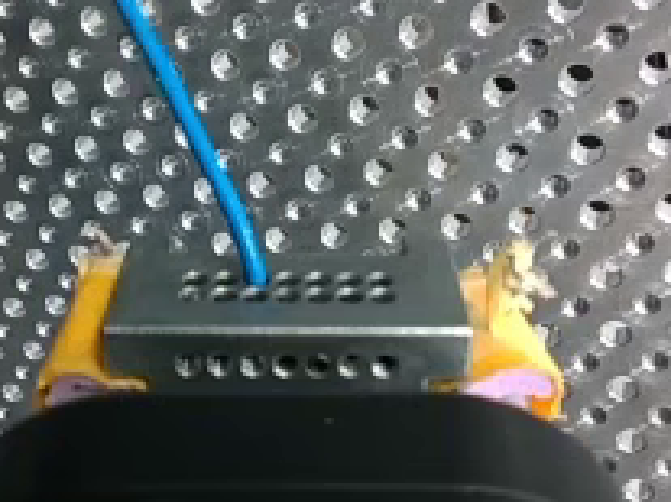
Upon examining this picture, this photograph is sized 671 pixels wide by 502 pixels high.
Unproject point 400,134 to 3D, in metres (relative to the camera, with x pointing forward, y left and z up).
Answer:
(0.288, -0.019, 0.035)

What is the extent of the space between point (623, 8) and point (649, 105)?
0.089 ft

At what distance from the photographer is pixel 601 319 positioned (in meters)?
0.297

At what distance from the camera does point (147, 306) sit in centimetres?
11.4

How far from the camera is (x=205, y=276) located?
119mm

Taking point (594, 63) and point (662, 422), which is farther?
point (662, 422)

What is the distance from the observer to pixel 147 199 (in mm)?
328

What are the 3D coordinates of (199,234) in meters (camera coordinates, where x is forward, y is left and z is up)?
(0.328, 0.046, 0.006)

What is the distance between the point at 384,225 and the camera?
305 mm

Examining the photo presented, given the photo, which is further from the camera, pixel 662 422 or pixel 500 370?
pixel 662 422

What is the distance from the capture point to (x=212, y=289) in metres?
0.117

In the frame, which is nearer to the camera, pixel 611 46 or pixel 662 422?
pixel 611 46

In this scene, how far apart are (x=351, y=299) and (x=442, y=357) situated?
0.042 ft

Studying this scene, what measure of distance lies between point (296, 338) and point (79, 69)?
225 millimetres

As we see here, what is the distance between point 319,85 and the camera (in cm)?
28.7

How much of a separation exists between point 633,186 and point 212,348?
0.626ft

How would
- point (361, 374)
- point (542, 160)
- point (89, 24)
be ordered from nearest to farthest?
point (361, 374) < point (542, 160) < point (89, 24)

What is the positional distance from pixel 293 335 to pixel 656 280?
200mm

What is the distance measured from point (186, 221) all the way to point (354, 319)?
8.81 inches

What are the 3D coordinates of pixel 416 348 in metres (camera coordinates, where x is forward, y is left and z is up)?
(0.110, -0.009, -0.011)

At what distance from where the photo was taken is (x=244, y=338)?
0.110 m

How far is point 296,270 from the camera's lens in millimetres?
120

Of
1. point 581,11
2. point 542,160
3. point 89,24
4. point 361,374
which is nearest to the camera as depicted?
point 361,374
